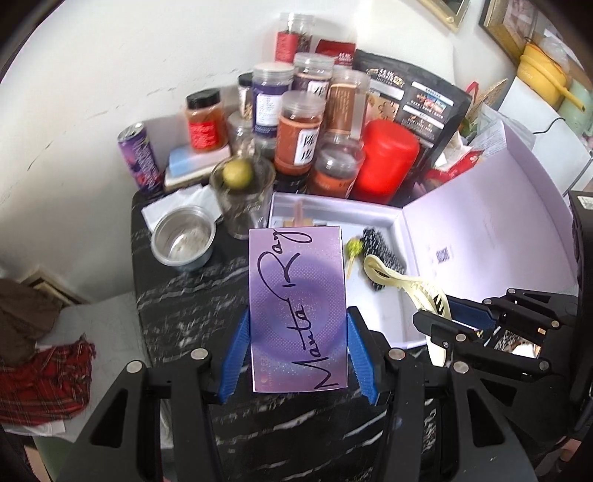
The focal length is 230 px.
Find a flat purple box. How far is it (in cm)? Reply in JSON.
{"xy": [298, 308], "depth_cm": 11.3}
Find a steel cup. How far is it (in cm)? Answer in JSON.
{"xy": [184, 239], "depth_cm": 34.3}
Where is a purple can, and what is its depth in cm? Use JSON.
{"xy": [139, 163], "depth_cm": 31.6}
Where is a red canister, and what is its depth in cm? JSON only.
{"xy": [386, 159], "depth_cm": 32.9}
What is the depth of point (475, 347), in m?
0.094
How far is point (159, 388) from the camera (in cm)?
6.1
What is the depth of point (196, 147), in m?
0.350
